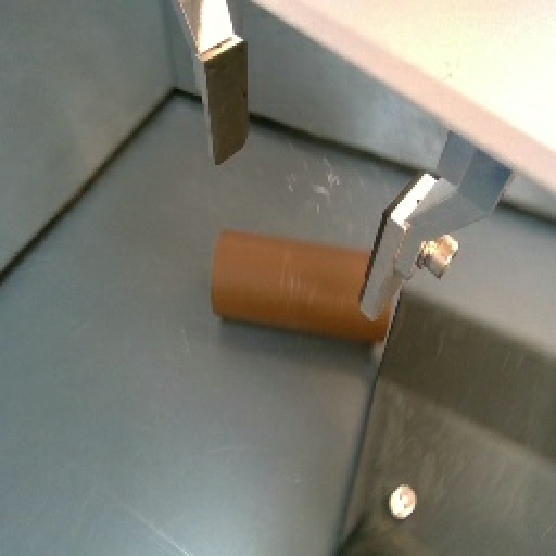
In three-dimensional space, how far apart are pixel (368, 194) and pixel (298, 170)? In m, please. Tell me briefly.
The direct distance between pixel (368, 194) and pixel (298, 170) works out to 0.060 m.
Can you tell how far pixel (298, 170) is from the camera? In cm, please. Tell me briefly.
The camera sees pixel (298, 170) at a depth of 29.0 cm.
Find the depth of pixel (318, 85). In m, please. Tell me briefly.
Measured from the camera, pixel (318, 85) is 0.296 m away.
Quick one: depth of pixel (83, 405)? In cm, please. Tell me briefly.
From the viewpoint of this photo, pixel (83, 405) is 19.4 cm away.
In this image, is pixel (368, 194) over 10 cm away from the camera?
Yes.
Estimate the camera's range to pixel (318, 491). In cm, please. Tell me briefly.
The depth of pixel (318, 491) is 17.1 cm.
